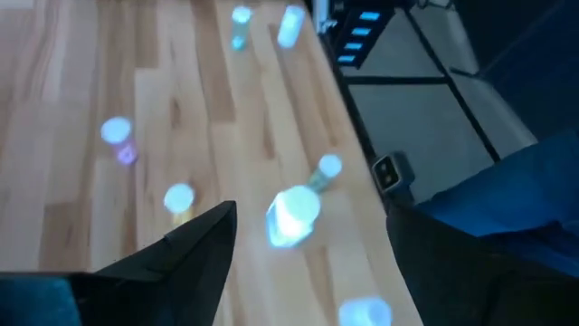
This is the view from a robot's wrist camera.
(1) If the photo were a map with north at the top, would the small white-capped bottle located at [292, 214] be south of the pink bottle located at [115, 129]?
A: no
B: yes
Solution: B
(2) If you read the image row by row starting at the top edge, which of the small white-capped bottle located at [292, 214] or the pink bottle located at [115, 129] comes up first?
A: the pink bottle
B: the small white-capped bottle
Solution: A
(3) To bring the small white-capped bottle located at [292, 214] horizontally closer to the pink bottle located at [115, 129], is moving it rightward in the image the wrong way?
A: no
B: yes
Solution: B
